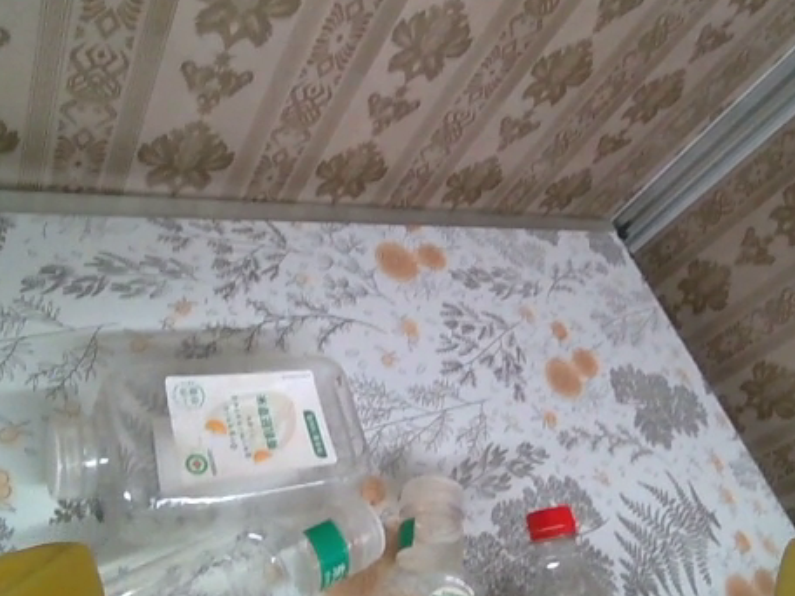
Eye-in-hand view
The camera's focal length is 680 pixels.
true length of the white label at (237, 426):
9.2 centimeters
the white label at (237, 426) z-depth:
36.5 centimeters
